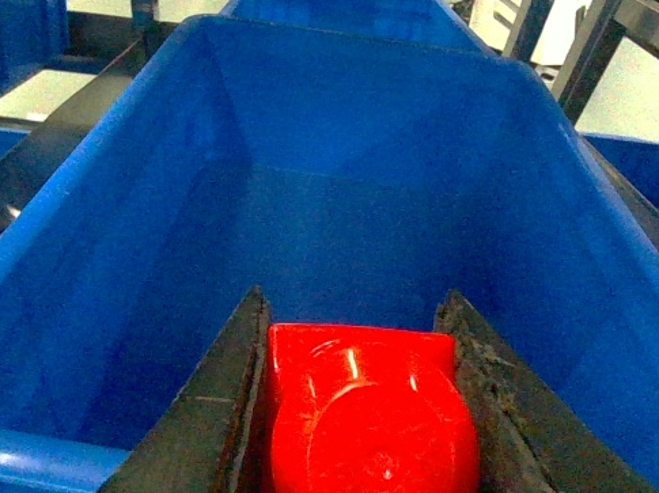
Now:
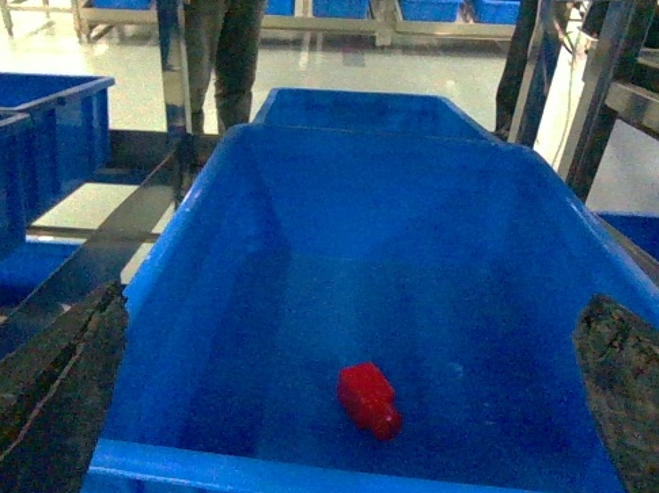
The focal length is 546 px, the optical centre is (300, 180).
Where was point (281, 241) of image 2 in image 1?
[243, 150]
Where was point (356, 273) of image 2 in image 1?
[322, 190]
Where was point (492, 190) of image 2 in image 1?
[479, 109]
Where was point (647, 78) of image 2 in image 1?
out of view
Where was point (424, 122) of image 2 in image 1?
[415, 27]
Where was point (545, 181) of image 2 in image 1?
[538, 102]
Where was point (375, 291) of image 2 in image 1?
[341, 211]
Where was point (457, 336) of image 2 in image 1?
[422, 265]
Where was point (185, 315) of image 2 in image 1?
[112, 238]
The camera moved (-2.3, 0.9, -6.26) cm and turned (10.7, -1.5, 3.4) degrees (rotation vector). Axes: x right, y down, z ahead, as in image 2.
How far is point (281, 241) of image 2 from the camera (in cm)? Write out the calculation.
Same point in image 1: (243, 150)
Lens distortion: small
Without the rotation = (243, 150) rotated by (-10.7, 1.5, -3.4) degrees = (258, 255)
Parallax in x = 258 − 281 = -23 px
Pixels from centre = 258 − 300 = -42 px
Depth = (focal length × move right − pixels from centre × move ahead) ÷ parallax = (546 × (-2.3) − (-42) × (-6.26)) ÷ (-23) = (-1255.8 − 262.92) ÷ (-23) = -1518.72 ÷ (-23) = 66.0 cm
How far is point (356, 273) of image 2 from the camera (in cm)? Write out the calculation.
Same point in image 1: (322, 190)
Lens distortion: small
Without the rotation = (322, 190) rotated by (-10.7, 1.5, -3.4) degrees = (341, 292)
Parallax in y = 292 − 273 = 19 px
Pixels from centre = 292 − 180 = 112 px
Depth = (focal length × move down − pixels from centre × move ahead) ÷ parallax = (546 × 0.9 − 112 × (-6.26)) ÷ 19 = (491.4 − (-701.12)) ÷ 19 = 1192.52 ÷ 19 = 62.8 cm
